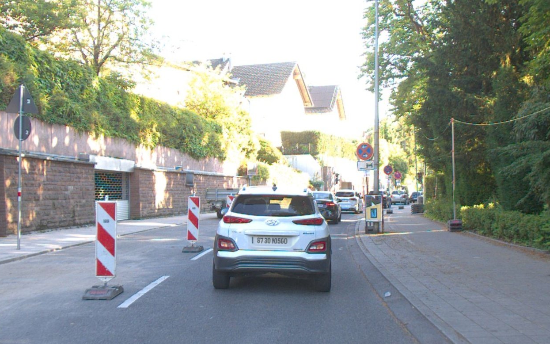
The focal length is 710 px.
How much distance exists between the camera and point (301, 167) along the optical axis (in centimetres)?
7704

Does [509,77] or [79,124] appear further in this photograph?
[79,124]

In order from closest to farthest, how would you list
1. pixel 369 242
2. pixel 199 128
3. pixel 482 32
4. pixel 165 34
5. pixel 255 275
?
pixel 255 275 < pixel 369 242 < pixel 482 32 < pixel 165 34 < pixel 199 128

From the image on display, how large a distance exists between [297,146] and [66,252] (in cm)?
6130

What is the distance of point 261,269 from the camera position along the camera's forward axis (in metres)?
10.1

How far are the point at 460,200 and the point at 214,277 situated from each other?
17.4 metres

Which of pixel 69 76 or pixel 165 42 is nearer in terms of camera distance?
pixel 69 76

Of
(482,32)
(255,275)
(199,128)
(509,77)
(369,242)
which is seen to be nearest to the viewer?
(255,275)

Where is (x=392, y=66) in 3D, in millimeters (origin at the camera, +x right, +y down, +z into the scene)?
(7106, -6080, 43284)

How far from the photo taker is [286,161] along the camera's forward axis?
75.4 metres

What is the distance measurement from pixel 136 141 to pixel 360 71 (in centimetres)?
1488

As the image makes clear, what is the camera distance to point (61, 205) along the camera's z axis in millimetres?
24567

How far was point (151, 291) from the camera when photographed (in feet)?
35.7

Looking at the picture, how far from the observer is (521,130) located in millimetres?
19293

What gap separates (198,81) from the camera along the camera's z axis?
52099mm

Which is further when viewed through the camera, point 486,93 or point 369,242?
point 486,93

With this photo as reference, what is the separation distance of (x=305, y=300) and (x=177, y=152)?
31651mm

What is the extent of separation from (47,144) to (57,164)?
1.06 meters

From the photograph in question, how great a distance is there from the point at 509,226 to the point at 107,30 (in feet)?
75.5

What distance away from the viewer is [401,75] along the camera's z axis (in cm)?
4375

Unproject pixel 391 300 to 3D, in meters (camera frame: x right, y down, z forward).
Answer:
(1.66, 1.75, 10.12)

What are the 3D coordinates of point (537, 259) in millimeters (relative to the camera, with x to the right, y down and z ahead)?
(5085, 1622, 13777)

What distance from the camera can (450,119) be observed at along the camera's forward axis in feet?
85.8
